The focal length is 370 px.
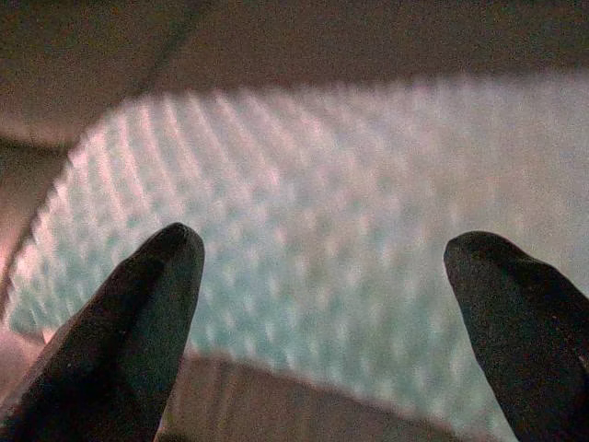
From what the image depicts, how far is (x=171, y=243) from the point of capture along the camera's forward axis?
87mm

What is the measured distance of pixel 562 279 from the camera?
0.074 m

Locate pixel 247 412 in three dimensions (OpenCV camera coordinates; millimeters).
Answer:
(-34, 140, 264)

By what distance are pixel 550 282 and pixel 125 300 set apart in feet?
0.266

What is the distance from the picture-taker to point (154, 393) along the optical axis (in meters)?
0.068

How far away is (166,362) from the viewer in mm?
73

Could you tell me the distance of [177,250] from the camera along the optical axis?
0.275 ft

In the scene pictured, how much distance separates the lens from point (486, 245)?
0.092 meters

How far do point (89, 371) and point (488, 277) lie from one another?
0.264 feet

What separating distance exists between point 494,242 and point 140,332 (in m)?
0.083

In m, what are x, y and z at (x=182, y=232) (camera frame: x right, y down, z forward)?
(-0.029, 0.004, 0.096)

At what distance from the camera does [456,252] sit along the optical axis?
10.0 centimetres

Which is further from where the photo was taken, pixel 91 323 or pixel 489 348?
pixel 489 348

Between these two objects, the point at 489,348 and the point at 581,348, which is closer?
the point at 581,348

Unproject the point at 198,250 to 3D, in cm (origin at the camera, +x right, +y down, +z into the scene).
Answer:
(-2.6, 0.9, 10.1)

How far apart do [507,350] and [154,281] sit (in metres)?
0.073

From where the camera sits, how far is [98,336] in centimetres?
5.9

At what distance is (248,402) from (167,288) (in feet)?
0.721

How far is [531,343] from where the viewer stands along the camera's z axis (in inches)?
2.73

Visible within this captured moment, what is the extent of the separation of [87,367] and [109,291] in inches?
0.66

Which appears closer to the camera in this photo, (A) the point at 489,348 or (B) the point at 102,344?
(B) the point at 102,344
